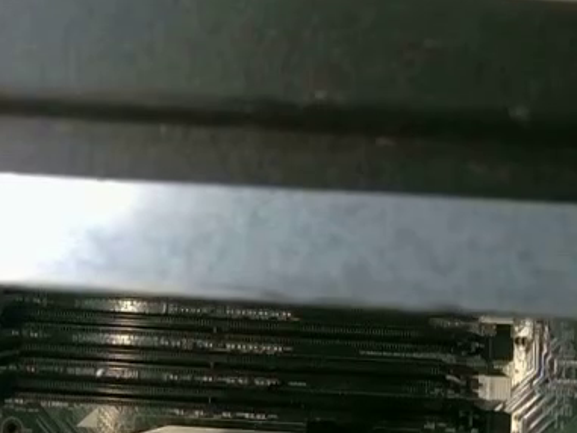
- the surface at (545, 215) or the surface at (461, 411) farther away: The surface at (461, 411).
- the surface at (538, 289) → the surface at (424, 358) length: 15 cm.
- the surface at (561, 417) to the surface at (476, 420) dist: 3 cm.
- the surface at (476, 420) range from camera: 17 cm.
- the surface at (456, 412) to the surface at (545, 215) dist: 16 cm.
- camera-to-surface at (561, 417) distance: 18 cm.
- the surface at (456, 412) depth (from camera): 18 cm.
